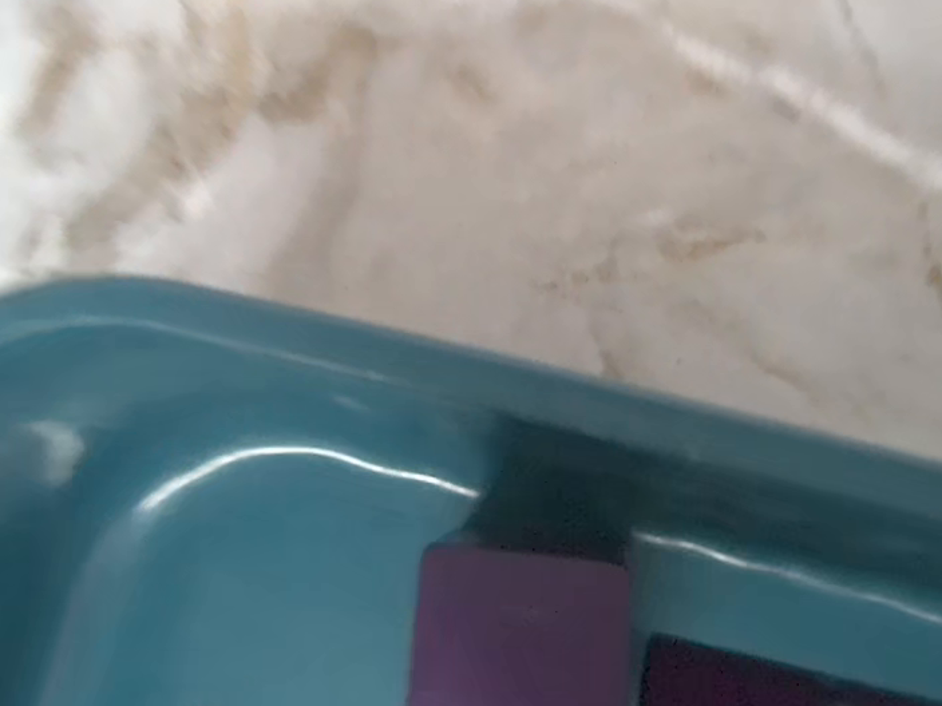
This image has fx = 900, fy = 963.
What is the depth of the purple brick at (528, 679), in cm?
12.3
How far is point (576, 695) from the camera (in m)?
0.121
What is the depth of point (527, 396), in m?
0.095
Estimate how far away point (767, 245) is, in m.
0.161
